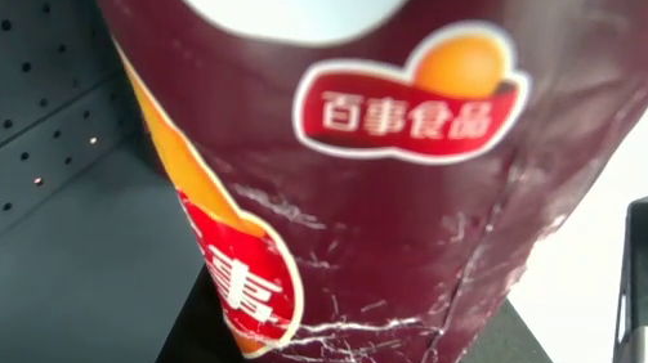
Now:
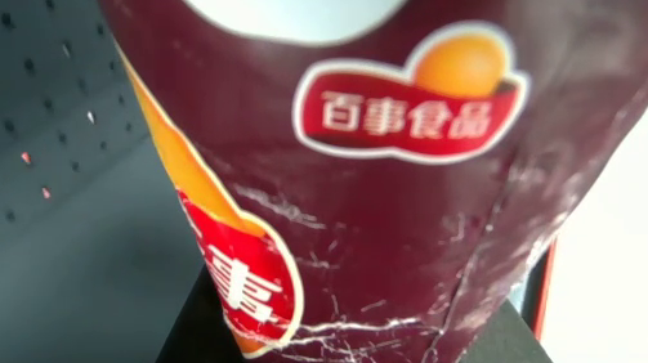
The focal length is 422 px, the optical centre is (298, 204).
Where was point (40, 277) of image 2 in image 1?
[36, 266]
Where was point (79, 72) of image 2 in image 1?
[72, 72]
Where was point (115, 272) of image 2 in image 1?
[107, 262]
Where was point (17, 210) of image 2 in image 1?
[14, 202]
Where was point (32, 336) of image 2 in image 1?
[31, 321]
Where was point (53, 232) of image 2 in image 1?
[48, 223]
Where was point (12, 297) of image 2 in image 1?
[10, 285]
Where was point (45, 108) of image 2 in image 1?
[41, 107]
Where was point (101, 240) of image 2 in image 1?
[93, 231]
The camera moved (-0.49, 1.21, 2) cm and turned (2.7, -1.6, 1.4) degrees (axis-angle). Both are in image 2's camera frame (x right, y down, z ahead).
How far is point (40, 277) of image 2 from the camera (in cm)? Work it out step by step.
Match in image 1: (36, 266)
Lens distortion: small
Corrected for the turn = (36, 266) rotated by (-2.7, 1.6, -1.4) degrees = (52, 291)
Disparity in y = 291 - 277 = 14 px
Pixels from centre = 291 - 204 = 87 px
Depth = (focal length * move down - pixels from centre * move ahead) / disparity = (422 * 1.21 - 87 * 2) / 14 = (510.62 - 174) / 14 = 336.62 / 14 = 24.0 cm
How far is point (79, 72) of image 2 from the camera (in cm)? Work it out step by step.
Match in image 1: (72, 72)
Lens distortion: small
Corrected for the turn = (72, 72) rotated by (-2.7, 1.6, -1.4) degrees = (87, 100)
Disparity in y = 100 - 72 = 28 px
Pixels from centre = 100 - 204 = -104 px
Depth = (focal length * move down - pixels from centre * move ahead) / disparity = (422 * 1.21 - (-104) * 2) / 28 = (510.62 - (-208)) / 28 = 718.62 / 28 = 25.7 cm
